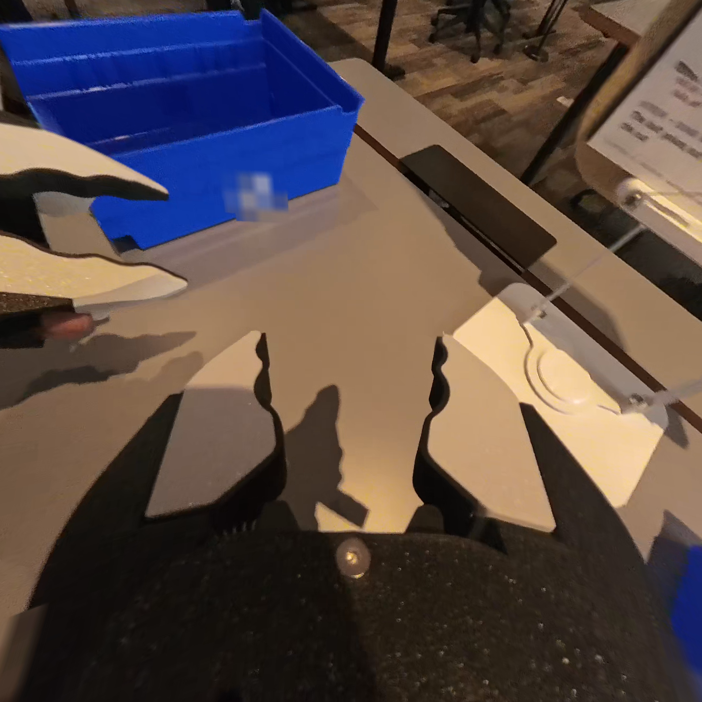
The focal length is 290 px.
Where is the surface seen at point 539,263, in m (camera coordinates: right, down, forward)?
(0.264, -0.122, 0.411)

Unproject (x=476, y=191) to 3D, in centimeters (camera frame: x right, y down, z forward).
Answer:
(19.5, -24.9, 45.8)

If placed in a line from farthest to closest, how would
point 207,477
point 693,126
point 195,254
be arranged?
point 195,254 → point 693,126 → point 207,477

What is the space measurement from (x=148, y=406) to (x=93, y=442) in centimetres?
4.4

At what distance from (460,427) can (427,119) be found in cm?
62.9

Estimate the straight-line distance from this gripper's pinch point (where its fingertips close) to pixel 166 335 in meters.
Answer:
0.22

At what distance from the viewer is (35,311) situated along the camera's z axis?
0.433 feet

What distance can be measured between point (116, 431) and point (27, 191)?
0.571 ft

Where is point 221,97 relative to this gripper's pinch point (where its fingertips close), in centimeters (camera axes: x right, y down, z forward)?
(-18.0, -34.4, 26.5)

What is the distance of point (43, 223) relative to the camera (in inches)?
12.12

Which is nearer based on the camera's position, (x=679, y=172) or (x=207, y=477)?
(x=207, y=477)

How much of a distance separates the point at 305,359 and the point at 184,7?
321.9 centimetres

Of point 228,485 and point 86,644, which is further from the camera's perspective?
point 228,485

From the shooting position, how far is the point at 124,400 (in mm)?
250

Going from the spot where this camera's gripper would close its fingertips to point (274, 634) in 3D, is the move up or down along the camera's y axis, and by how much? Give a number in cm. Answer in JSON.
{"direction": "down", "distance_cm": 4.8}

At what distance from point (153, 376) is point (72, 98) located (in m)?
0.34

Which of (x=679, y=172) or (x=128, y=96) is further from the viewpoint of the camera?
(x=128, y=96)

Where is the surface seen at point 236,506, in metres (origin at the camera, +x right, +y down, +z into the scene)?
(-0.025, 0.034, 0.064)

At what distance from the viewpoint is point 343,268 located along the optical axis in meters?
0.35

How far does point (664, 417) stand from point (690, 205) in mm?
238

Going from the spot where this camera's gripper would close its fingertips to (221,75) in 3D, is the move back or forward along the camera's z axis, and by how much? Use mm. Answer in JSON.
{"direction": "forward", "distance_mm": 246}

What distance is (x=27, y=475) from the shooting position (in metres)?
0.22

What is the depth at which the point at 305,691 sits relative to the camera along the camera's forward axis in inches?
1.47

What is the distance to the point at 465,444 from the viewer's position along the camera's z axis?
0.08 metres

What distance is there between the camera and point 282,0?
226.0 cm

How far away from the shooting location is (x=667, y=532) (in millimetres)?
279

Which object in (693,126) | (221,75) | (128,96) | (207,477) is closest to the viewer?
(207,477)
